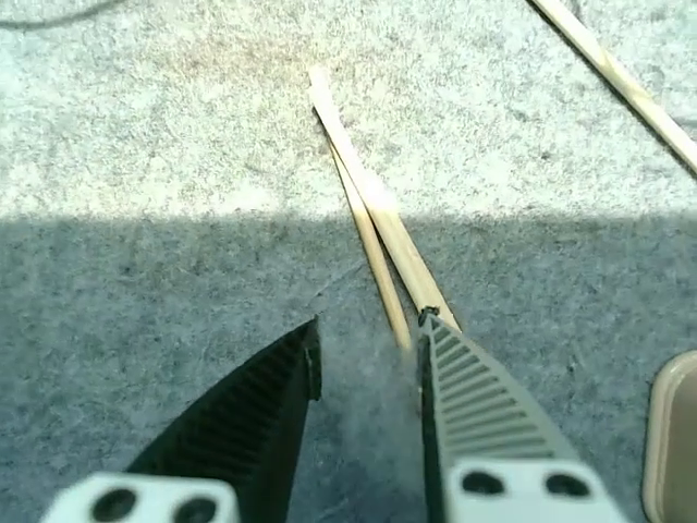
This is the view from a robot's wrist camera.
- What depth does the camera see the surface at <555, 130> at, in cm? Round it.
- 18 cm
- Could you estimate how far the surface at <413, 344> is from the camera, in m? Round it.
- 0.18 m
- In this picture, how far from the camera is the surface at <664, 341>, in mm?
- 185 mm
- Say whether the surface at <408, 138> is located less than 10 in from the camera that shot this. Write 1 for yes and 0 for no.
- 1
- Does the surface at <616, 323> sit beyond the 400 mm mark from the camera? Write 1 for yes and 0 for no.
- 0
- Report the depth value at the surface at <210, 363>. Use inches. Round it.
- 7 in
